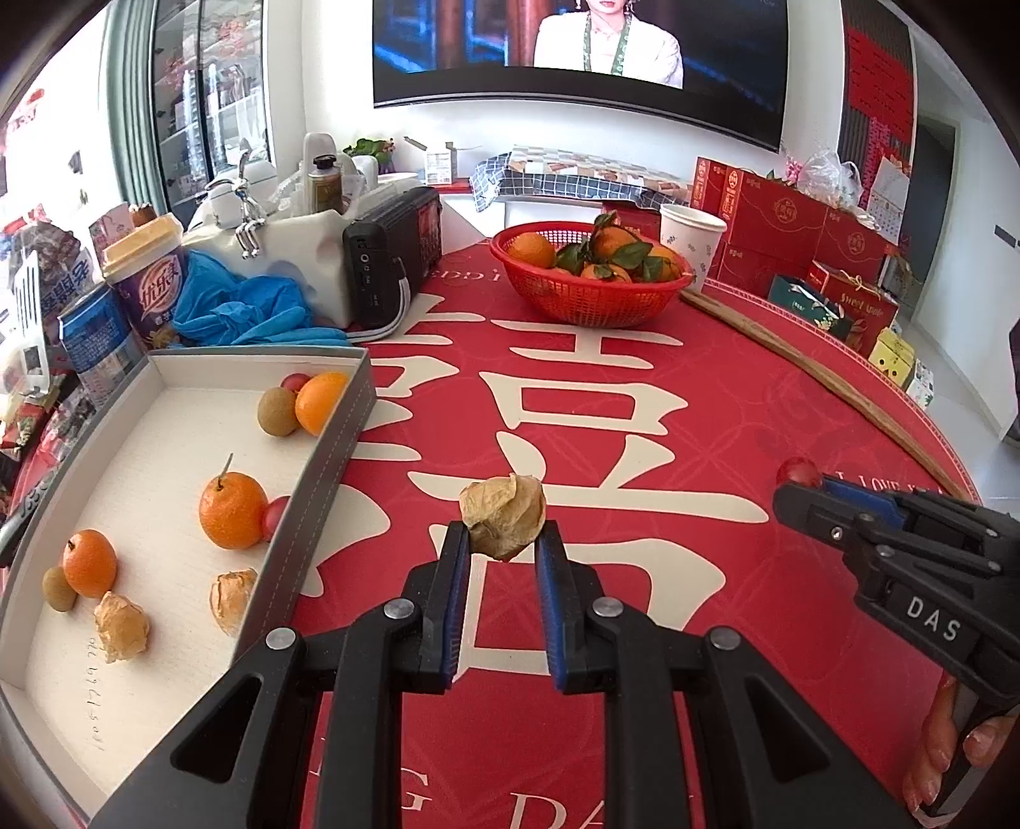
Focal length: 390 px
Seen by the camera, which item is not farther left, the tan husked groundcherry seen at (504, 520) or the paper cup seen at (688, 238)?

The paper cup.

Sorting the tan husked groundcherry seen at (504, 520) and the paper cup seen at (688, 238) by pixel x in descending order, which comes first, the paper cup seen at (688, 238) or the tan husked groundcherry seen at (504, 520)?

The paper cup.

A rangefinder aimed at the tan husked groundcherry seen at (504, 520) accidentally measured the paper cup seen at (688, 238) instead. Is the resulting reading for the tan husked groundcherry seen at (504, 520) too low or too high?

Too high.

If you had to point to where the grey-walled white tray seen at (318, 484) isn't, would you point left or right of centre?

Right.

